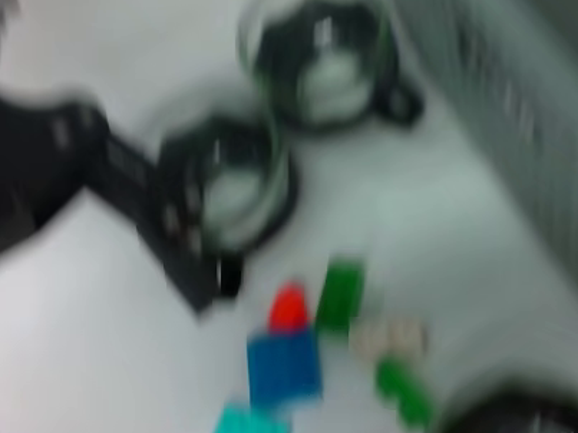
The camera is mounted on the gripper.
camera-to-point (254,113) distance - 0.43 m
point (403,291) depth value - 0.40 m
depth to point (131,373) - 0.42 m
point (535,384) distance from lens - 0.36 m
